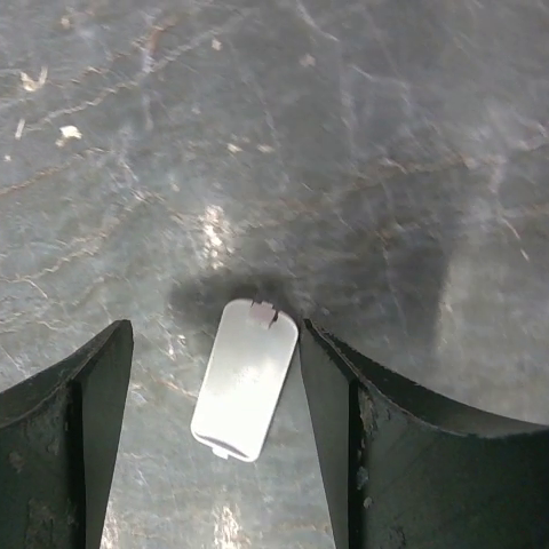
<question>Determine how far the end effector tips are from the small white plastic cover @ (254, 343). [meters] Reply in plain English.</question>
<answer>From the fingertips, the distance to the small white plastic cover @ (254, 343) comes to 0.019 m.</answer>
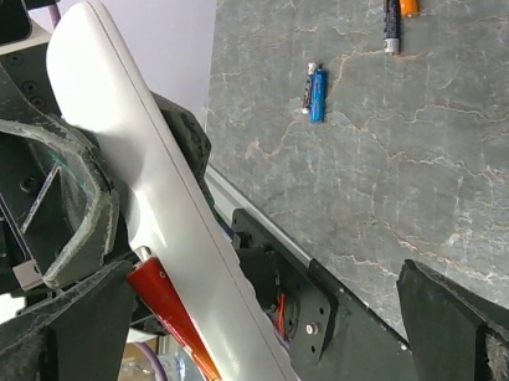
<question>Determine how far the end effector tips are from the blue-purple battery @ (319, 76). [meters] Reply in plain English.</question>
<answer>From the fingertips, the distance to the blue-purple battery @ (319, 76) comes to 0.281 m.</answer>
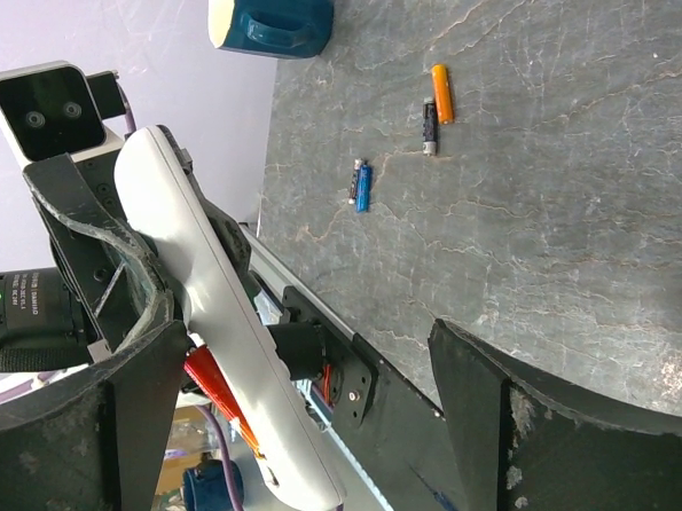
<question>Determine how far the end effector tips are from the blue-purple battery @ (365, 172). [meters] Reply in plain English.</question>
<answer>From the fingertips, the distance to the blue-purple battery @ (365, 172) comes to 0.292 m.</answer>
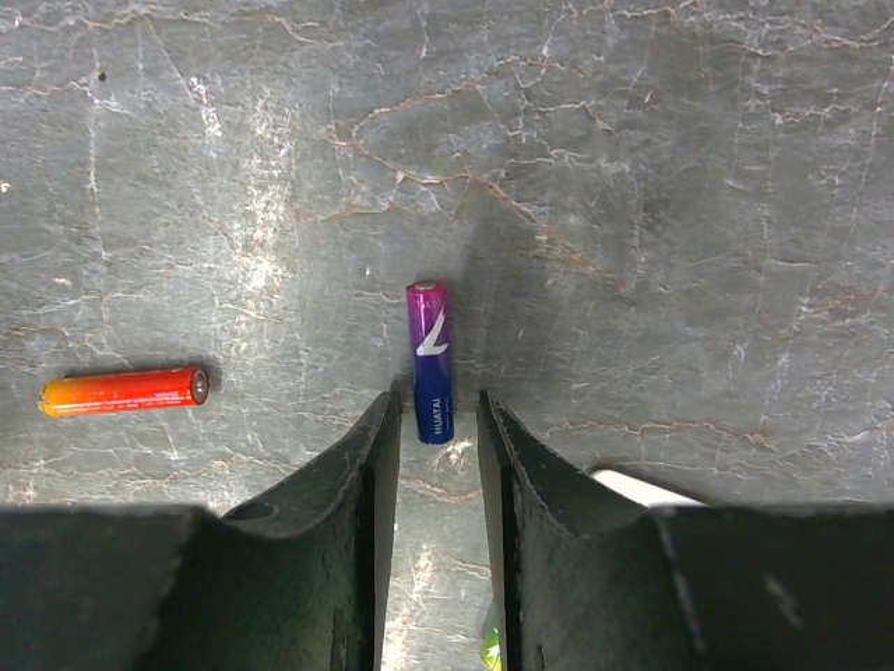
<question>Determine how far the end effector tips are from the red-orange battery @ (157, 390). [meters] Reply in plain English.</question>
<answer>From the fingertips, the distance to the red-orange battery @ (157, 390) comes to 0.074 m.</answer>
